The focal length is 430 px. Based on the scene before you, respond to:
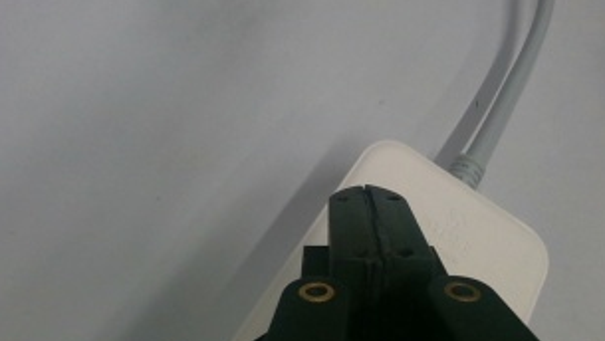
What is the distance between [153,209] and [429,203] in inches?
3.61

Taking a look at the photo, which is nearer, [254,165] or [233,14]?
[254,165]

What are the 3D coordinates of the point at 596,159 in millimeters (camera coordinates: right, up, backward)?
(131, 5, -185)

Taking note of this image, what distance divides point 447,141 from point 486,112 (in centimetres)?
2.6

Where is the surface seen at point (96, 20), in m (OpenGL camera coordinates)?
(-0.080, 0.058, -0.174)

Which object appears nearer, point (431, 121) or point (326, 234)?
point (326, 234)

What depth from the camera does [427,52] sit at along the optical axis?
0.633ft

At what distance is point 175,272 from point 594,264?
0.16m

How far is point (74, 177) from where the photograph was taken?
14.9 centimetres

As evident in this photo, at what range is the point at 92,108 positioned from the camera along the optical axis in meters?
0.16

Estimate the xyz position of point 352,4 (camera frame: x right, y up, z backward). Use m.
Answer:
(0.023, 0.074, -0.197)

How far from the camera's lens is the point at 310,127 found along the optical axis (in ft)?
0.56

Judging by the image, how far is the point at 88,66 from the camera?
0.544ft

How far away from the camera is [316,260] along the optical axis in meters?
0.09

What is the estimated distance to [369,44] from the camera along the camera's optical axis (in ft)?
0.62

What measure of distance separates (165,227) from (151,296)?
2.3 cm

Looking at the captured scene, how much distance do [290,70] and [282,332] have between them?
0.13m

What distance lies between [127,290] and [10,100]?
3.16 inches

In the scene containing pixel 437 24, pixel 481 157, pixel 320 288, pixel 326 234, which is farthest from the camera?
pixel 437 24

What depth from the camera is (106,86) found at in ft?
0.54

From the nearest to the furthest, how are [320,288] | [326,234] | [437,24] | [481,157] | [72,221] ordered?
[320,288], [326,234], [72,221], [481,157], [437,24]

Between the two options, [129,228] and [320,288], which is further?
[129,228]

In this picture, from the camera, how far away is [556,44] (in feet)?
0.68
